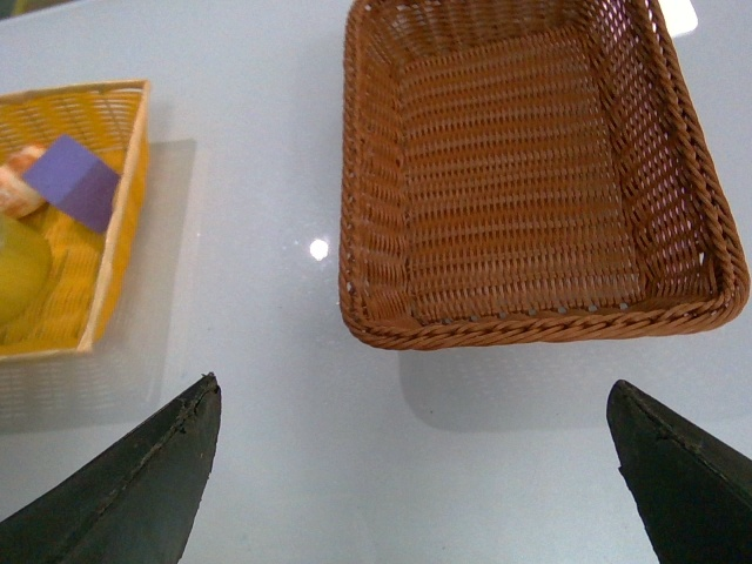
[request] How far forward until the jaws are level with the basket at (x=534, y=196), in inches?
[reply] 11.1 in
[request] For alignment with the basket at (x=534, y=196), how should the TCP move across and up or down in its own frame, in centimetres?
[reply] 11.6 cm right, 5.4 cm down
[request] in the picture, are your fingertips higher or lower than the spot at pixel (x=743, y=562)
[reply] higher
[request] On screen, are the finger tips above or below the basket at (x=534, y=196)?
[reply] below
